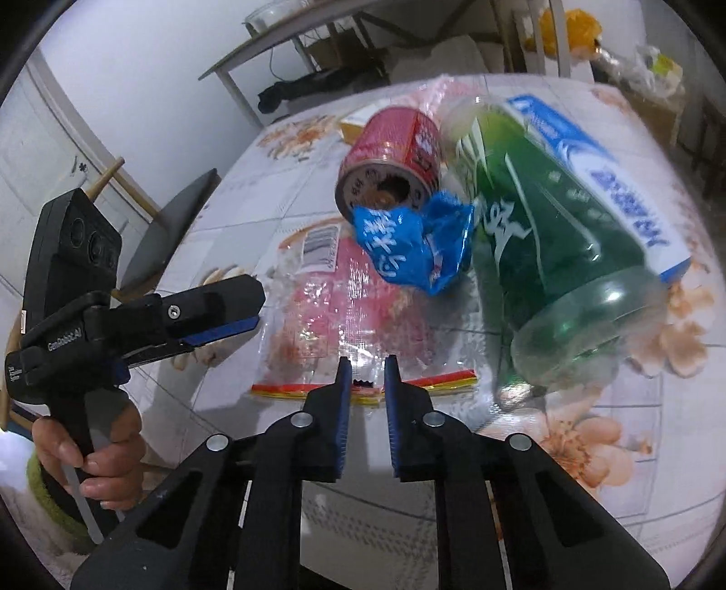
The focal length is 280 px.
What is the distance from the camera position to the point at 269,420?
0.16 metres

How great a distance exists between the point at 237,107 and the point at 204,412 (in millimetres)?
1249

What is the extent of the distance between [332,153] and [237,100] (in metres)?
0.93

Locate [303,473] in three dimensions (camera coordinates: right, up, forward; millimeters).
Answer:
(-19, -48, 64)

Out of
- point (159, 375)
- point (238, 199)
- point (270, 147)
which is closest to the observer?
point (159, 375)

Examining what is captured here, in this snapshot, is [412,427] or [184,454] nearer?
[412,427]

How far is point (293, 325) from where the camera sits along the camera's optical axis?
184 millimetres

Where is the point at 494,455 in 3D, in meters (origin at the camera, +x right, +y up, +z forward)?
(0.037, -0.046, 0.067)

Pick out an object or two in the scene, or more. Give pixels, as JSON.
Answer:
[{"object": "green plastic bottle", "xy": [558, 235]}]

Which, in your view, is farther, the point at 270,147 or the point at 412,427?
the point at 270,147

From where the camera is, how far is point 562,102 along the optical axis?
23.8cm

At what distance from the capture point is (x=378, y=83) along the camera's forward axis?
2.811 feet

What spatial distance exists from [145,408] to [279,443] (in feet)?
0.83

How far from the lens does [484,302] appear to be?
147 mm

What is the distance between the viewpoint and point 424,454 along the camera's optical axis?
68 millimetres

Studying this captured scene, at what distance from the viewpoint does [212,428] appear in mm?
166

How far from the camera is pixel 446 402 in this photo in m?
0.13

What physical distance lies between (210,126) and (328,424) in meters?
1.31
